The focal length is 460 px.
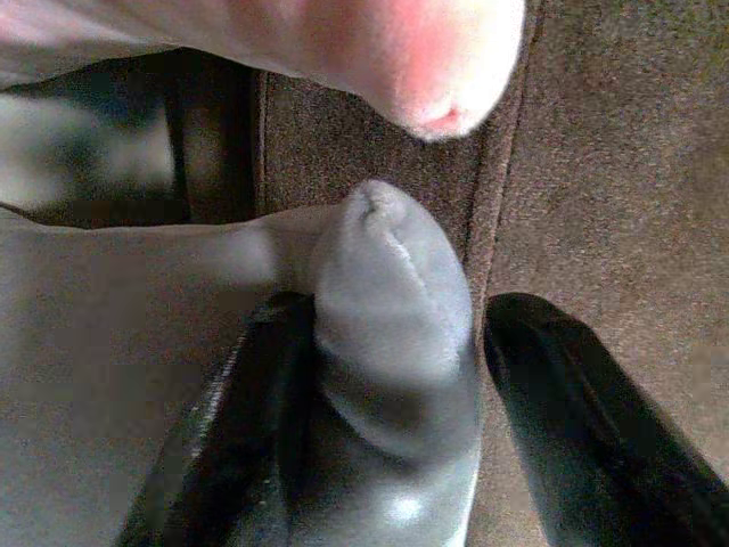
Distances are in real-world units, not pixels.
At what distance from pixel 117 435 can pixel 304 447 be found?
0.140 ft

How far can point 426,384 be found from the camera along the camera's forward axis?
8.1 cm

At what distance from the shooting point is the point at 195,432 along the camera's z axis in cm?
6.2

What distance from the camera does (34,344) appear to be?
0.113 metres

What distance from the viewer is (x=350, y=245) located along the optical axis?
8.0cm

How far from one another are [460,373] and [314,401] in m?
0.027

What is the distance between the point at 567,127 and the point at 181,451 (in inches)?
4.89

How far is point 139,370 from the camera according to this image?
0.330 ft

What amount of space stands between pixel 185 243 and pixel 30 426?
0.170 feet

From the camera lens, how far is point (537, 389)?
0.249 ft

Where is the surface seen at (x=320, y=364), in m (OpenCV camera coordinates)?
(-0.007, 0.017, 0.085)

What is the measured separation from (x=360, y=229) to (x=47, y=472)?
0.083 m

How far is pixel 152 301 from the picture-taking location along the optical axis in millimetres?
110

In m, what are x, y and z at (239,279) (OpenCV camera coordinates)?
(-0.028, 0.002, 0.109)

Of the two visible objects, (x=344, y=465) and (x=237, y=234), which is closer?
(x=344, y=465)

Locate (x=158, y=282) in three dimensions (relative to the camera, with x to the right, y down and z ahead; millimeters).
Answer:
(-49, 3, 113)

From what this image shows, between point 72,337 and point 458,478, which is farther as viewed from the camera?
point 72,337

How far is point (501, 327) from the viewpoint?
0.281 ft

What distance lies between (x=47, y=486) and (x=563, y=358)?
0.337 ft

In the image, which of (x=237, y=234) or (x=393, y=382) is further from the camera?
(x=237, y=234)

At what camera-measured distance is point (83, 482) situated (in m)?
0.094
